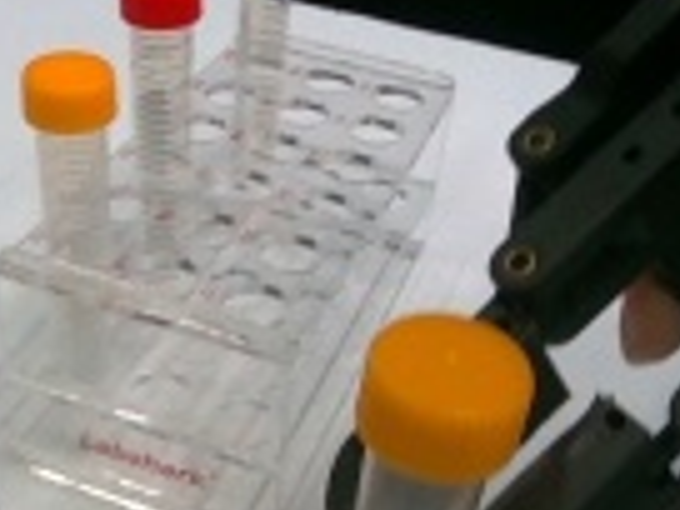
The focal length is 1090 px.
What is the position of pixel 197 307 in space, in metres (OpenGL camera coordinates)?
(-0.034, -0.013, -0.258)

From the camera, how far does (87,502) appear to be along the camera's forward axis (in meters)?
0.29

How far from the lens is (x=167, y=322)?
25.6cm

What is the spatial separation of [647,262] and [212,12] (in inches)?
16.53

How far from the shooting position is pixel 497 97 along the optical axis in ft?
1.69

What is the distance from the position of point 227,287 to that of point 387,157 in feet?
0.26

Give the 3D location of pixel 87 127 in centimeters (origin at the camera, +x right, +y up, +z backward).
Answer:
(-5.6, 2.8, -24.0)

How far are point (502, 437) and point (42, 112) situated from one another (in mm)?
145

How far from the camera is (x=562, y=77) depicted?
0.54 meters

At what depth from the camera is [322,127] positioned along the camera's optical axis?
1.103 feet

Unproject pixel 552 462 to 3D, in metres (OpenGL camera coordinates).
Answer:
(0.028, -0.028, -0.147)

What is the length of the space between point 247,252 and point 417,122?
8.9cm

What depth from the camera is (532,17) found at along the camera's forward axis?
101.1 cm

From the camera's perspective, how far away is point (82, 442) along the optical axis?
11.45 inches

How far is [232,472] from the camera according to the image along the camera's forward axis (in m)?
0.28

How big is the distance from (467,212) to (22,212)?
17.2 centimetres

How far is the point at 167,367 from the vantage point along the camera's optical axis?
28.1cm
